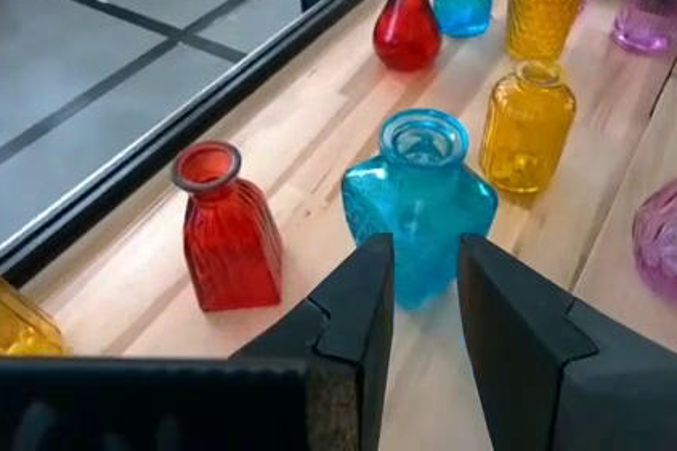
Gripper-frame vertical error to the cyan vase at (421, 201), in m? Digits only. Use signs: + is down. 0.053
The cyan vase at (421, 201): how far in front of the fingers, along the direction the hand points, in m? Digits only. 0.149
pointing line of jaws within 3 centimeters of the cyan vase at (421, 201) nope
